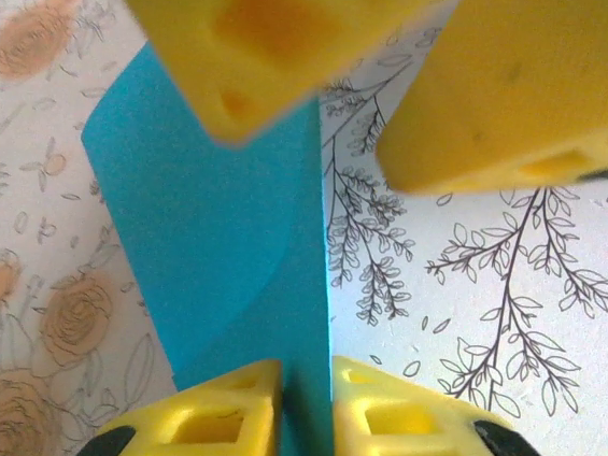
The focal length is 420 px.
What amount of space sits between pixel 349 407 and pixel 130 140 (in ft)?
0.412

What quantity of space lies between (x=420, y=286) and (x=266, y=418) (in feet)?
0.221

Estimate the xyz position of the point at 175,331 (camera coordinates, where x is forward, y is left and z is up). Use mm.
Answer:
(129, 40, -32)

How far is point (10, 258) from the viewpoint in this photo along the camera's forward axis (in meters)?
0.152

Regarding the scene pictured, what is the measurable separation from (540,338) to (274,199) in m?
0.082

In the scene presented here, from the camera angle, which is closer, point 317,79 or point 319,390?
point 317,79

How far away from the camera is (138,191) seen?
147mm

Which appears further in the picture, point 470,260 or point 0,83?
point 0,83

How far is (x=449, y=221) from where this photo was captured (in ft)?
0.409

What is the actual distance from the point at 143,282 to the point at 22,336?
47 mm

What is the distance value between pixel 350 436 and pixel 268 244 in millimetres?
73

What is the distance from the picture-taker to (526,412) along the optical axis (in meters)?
0.104

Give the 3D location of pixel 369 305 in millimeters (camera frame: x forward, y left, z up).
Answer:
(121, -19, -22)

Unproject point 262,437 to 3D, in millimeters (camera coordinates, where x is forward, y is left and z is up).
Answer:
(62, 6, -31)

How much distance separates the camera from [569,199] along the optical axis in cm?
12.0

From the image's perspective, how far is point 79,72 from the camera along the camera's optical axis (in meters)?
0.180

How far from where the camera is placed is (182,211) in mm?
139

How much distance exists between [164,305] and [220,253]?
0.025m

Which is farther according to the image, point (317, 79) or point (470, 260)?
point (470, 260)

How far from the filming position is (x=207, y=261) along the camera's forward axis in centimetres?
13.3

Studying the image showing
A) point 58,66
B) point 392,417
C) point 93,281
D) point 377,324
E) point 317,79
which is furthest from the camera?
point 58,66

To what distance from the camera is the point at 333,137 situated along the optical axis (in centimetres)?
14.2

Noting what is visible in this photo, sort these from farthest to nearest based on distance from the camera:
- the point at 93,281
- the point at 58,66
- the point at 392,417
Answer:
the point at 58,66, the point at 93,281, the point at 392,417
